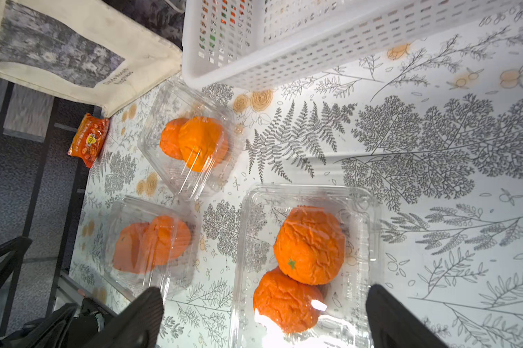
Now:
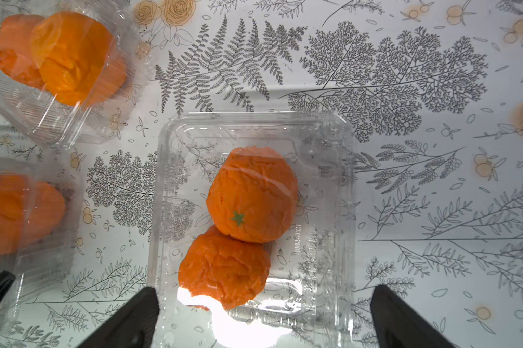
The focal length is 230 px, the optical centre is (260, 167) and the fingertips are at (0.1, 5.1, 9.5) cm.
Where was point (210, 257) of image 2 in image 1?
[272, 290]
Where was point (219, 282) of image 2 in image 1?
[278, 310]
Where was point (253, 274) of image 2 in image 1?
[303, 309]
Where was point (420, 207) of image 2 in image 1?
[477, 273]
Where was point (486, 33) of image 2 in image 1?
out of view
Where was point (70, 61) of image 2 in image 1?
[198, 148]
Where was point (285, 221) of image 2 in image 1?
[330, 270]
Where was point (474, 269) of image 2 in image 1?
out of view
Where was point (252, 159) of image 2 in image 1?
[302, 220]
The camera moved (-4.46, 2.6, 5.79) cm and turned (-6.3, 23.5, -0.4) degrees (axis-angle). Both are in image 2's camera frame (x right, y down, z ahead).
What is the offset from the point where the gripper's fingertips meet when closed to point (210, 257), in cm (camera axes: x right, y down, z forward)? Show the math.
Same point in image 1: (272, 290)
Lens distortion: small
Without the rotation = (272, 290) rotated by (6.3, -23.5, 0.4) degrees = (175, 265)
Shift in x = 175 - 210 = -35 px
Pixels from centre = 175 - 260 = -85 px
Depth = (focal length · move right - pixels from centre · move ahead) / shift = (230 · (-4.46) - (-85) · 5.79) / (-35) = (-1025.8 - (-492.15)) / (-35) = -533.65 / (-35) = 15.2 cm
Right of the camera ≈ -3.4 cm
Down from the camera ≈ 5.5 cm
Offset = (right, down, depth) - fingertips = (-3.4, 5.5, 15.2) - (0.1, 5.1, 9.5) = (-3.5, 0.4, 5.7) cm
Would the fingertips close on that exact spot? no
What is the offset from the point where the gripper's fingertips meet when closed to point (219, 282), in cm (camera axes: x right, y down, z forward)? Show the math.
Same point in image 1: (278, 310)
Lens distortion: small
Without the rotation = (278, 310) rotated by (6.3, -23.5, 0.4) degrees = (182, 283)
Shift in x = 182 - 219 = -37 px
Pixels from centre = 182 - 260 = -78 px
Depth = (focal length · move right - pixels from centre · move ahead) / shift = (230 · (-4.46) - (-78) · 5.79) / (-37) = (-1025.8 - (-451.62)) / (-37) = -574.18 / (-37) = 15.5 cm
Right of the camera ≈ -2.8 cm
Down from the camera ≈ 7.3 cm
Offset = (right, down, depth) - fingertips = (-2.8, 7.3, 15.5) - (0.1, 5.1, 9.5) = (-2.9, 2.2, 6.0) cm
Would the fingertips close on that exact spot? no
